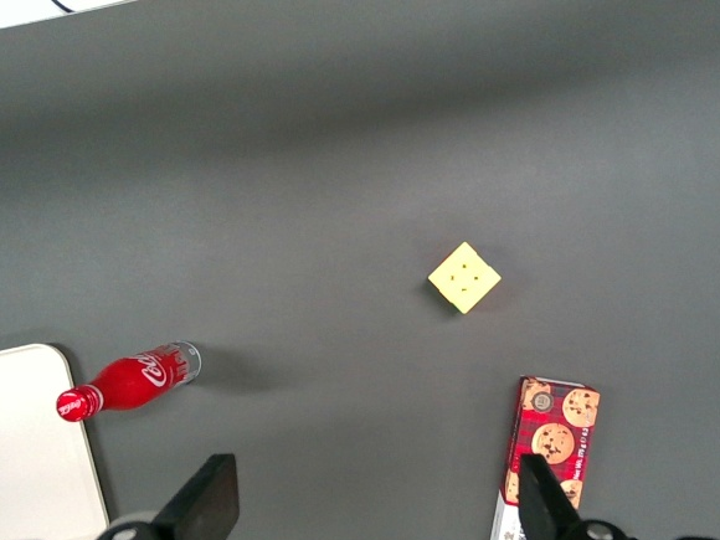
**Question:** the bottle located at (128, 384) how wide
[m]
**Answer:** 0.050 m.

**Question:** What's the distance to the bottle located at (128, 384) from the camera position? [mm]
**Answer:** 453 mm.

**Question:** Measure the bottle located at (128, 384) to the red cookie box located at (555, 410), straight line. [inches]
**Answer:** 17.5 in.

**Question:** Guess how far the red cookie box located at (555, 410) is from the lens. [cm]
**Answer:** 53.8 cm.

